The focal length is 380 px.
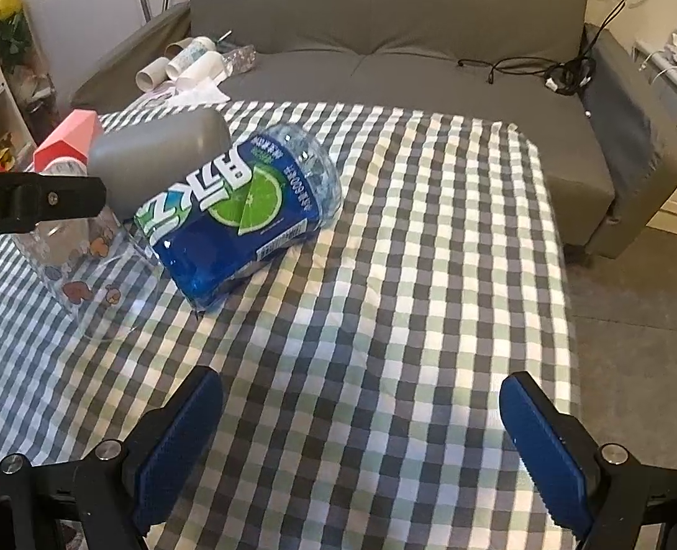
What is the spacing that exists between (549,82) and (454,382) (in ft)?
3.009

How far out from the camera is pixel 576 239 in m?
0.685

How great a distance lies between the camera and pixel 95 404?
0.607 feet

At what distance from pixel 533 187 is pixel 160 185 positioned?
0.907ft

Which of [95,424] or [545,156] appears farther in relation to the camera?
[545,156]

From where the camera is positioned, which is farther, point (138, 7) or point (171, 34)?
point (138, 7)

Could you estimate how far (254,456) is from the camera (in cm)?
16.8

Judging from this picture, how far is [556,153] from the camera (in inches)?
24.50

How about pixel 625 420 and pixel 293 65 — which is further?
pixel 293 65

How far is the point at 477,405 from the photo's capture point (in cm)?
17.4

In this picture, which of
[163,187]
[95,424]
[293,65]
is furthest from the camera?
[293,65]

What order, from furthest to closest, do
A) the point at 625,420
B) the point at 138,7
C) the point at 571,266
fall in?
the point at 138,7, the point at 571,266, the point at 625,420

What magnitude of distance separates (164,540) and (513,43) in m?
1.111

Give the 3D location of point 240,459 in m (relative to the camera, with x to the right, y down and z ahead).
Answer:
(-0.049, 0.089, 0.167)

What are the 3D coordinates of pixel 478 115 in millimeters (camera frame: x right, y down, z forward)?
(281, -324, 693)

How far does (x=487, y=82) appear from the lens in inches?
30.63

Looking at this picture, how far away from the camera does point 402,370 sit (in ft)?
0.626

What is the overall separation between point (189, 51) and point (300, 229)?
3.259 ft

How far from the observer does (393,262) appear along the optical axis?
232 millimetres

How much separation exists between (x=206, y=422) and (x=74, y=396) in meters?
0.161

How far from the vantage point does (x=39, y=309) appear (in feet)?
0.754

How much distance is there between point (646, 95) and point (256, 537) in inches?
34.81

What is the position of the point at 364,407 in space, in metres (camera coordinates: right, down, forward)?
(0.012, 0.065, 0.179)
